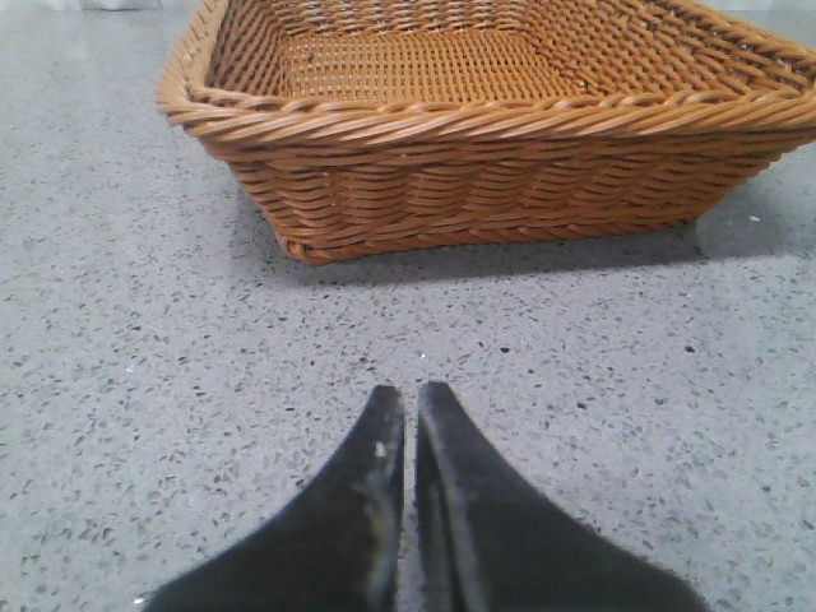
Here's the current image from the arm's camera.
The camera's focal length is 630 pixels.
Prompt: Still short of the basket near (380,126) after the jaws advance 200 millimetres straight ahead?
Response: No

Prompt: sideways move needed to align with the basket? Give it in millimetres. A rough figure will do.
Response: 6 to the left

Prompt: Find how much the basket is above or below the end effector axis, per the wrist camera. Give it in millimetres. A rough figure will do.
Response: 50 up

